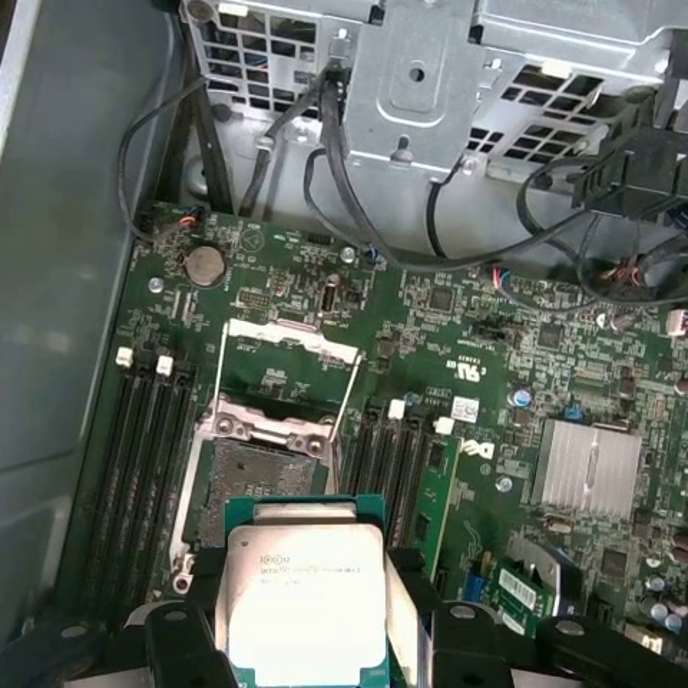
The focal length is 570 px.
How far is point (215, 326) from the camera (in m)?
0.295
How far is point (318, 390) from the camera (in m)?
0.292
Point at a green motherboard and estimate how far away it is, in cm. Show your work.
Pixel: (457, 412)
Edges: (97, 403), (683, 522)
Size in the image = √((683 − 97)² + (522 − 403)²) = 598 px
True size ≈ 30.2 cm
Distance = focal length × true size ÷ size in the image = 570 × 30.2 ÷ 598 = 28.8 cm
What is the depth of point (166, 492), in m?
0.288
